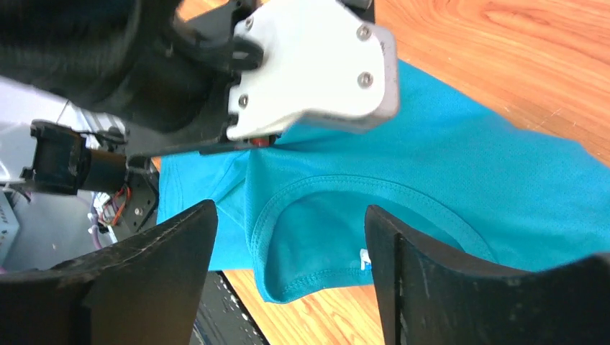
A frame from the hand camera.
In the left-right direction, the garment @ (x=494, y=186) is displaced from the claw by 142 millimeters to the right.
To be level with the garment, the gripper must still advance 49 millimeters.
